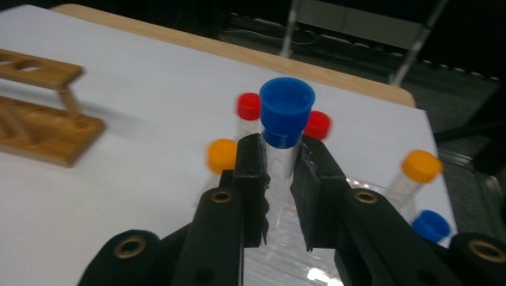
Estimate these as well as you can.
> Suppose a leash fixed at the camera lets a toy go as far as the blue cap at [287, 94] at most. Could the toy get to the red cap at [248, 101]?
no
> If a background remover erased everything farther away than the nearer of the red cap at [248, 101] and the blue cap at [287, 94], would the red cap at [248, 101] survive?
no
